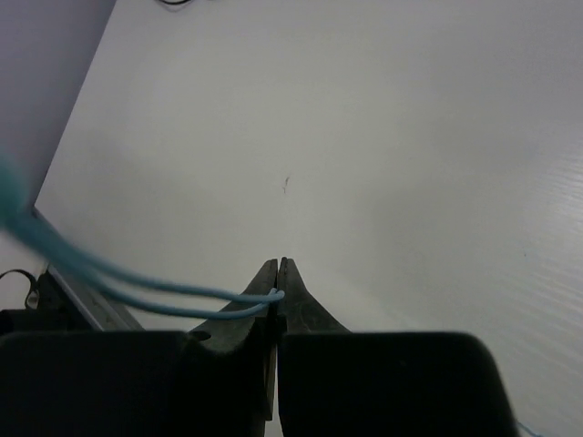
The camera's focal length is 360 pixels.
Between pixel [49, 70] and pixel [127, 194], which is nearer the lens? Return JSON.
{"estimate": "pixel [127, 194]"}
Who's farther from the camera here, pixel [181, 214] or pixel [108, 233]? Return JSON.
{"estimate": "pixel [108, 233]"}
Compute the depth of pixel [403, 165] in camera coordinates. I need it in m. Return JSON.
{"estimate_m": 0.234}
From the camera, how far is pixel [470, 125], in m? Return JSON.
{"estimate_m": 0.215}
